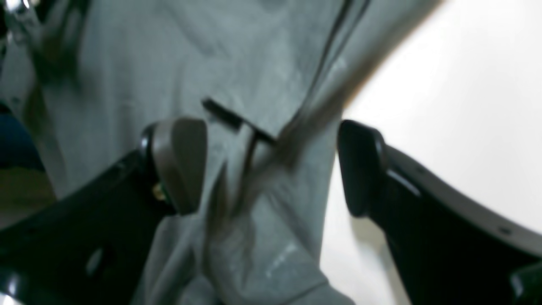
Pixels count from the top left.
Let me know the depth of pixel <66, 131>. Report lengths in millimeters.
252 mm
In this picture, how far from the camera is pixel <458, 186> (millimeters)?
123 mm
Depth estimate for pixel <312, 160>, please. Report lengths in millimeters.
130 mm
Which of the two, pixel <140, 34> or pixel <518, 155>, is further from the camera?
pixel <140, 34>
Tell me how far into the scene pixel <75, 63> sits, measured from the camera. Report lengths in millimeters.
250 mm
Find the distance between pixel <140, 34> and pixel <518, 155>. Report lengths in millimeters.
284 mm
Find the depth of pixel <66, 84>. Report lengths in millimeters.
255 mm
